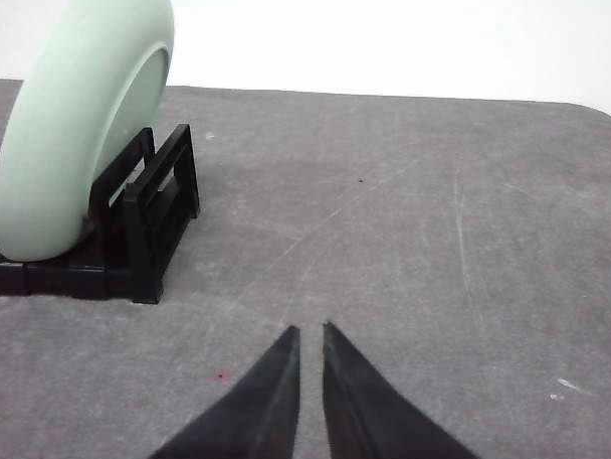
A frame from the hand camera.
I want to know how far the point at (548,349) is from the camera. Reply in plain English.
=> Roughly 10.8 in from the viewpoint.
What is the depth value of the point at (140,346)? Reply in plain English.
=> 10.5 in.
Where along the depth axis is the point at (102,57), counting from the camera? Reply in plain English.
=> 8.5 in.
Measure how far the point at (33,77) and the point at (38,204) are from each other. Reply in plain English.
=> About 2.4 in, straight-line.
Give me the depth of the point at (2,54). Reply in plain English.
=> I'd estimate 27.1 in.
